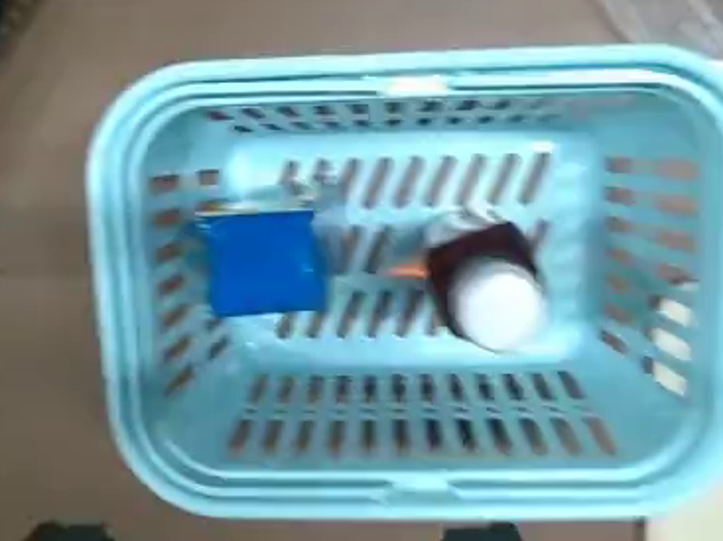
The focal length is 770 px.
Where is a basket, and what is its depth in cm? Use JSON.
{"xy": [625, 152], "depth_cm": 46.5}
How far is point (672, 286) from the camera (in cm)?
41.4
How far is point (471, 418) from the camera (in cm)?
46.7
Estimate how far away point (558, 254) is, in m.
0.537
